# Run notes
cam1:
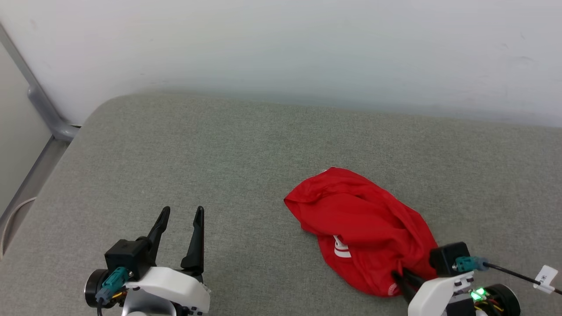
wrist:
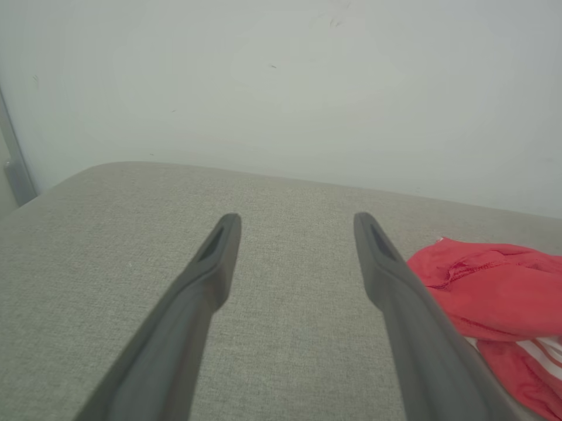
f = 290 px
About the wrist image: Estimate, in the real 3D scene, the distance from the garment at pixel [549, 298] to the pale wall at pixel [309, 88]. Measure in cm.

Approximately 51.0 centimetres.

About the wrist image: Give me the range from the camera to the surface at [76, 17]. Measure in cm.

Approximately 55.4 centimetres.

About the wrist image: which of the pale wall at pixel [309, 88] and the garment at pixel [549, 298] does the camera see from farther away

The pale wall.

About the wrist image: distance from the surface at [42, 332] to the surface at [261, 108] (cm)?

Approximately 50.5 centimetres.

